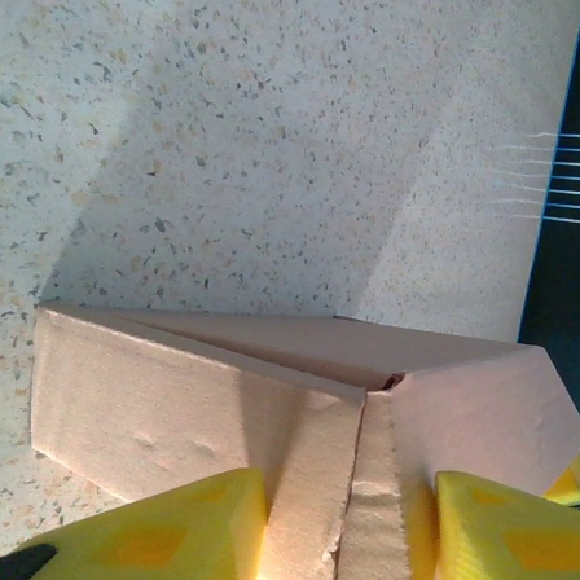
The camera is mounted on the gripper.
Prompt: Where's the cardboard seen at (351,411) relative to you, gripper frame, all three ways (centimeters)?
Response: The move is 0.1 centimeters to the right, 1.8 centimeters up and 0.2 centimeters forward.

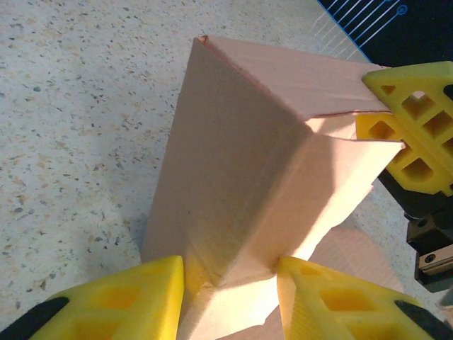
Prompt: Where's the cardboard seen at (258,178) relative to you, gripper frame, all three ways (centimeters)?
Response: The move is 0.7 centimeters to the right, 4.1 centimeters up and 1.0 centimeters back.

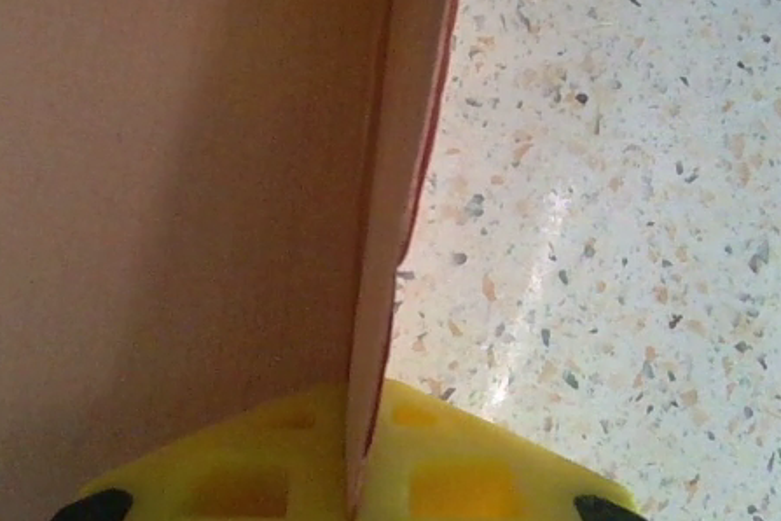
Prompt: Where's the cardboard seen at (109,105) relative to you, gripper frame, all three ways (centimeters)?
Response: The move is 3.3 centimeters to the left, 3.8 centimeters up and 1.9 centimeters forward.

